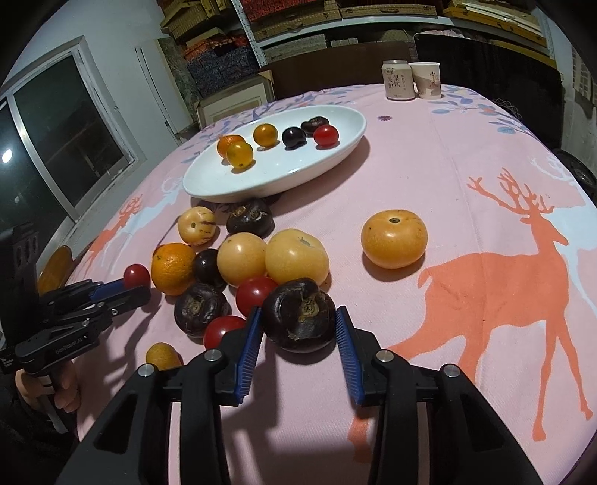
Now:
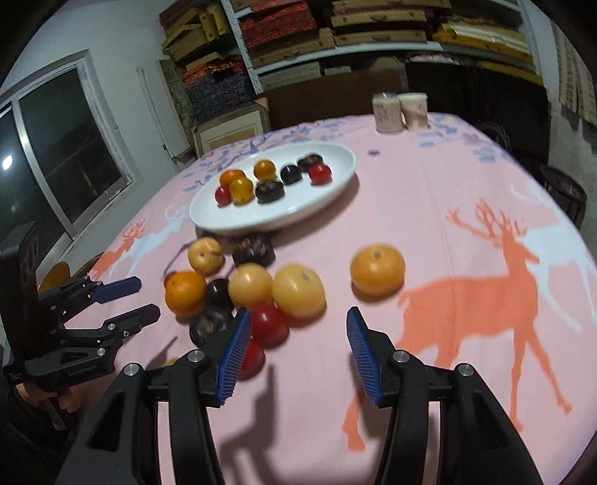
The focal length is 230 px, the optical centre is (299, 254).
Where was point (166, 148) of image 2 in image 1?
[168, 124]
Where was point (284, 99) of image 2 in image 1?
[288, 71]
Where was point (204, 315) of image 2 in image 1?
[190, 293]
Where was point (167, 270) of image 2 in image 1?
[159, 245]
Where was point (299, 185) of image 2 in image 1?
[302, 148]
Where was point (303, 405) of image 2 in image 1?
[301, 405]
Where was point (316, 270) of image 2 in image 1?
[321, 239]
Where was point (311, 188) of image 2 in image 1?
[316, 150]
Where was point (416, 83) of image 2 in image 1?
[426, 57]
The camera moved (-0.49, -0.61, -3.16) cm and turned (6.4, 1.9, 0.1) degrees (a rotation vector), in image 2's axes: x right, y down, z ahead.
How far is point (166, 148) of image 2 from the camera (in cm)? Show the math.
In image 1: (168, 124)
Lens distortion: too large to triangulate
Depth ≈ 132.6 cm
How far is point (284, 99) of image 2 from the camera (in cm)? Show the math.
In image 1: (288, 71)
Lens distortion: too large to triangulate
Depth ≈ 119.2 cm
